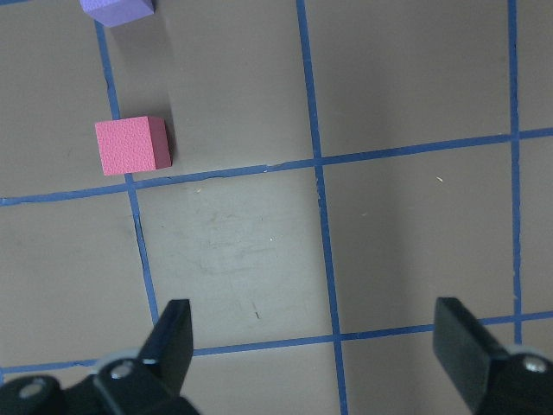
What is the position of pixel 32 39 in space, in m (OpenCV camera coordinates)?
(-0.302, -0.201, 0.483)

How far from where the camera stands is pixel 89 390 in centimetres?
9.7

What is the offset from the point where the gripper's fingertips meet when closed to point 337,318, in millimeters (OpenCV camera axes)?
(60, 112, 381)

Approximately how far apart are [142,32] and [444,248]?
0.458 metres

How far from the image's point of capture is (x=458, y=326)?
0.122 metres

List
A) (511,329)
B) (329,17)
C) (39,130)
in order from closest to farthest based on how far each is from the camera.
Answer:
(329,17), (39,130), (511,329)

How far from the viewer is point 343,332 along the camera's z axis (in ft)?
1.785

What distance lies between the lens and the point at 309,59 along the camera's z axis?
0.480 metres

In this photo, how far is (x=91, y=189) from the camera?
1.691 ft

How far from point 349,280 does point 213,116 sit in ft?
0.892

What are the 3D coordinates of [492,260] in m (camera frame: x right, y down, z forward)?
(0.269, 0.070, 0.521)

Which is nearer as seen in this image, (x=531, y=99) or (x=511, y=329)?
(x=531, y=99)

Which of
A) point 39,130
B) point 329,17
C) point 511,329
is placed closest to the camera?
point 329,17

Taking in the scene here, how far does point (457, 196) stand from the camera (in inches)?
19.94

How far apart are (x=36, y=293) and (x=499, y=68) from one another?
2.154ft

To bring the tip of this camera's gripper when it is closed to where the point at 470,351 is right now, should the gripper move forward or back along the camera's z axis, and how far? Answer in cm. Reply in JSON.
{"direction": "back", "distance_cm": 4.5}

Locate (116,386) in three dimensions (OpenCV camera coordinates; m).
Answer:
(-0.038, 0.041, 0.093)

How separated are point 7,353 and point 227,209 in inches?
14.82

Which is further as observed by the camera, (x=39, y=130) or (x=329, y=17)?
(x=39, y=130)

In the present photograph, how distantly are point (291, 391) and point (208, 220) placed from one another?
0.266 m

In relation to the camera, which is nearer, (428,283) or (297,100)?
(297,100)

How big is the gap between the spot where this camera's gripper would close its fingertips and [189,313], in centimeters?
4.8

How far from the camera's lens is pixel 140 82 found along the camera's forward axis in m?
0.490

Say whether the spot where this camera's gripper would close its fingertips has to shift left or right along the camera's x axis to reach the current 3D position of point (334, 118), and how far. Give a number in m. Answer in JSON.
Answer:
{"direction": "right", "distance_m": 0.051}

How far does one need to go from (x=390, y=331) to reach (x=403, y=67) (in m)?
0.339

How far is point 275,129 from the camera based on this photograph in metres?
0.496

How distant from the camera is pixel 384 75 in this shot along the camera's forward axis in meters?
0.482
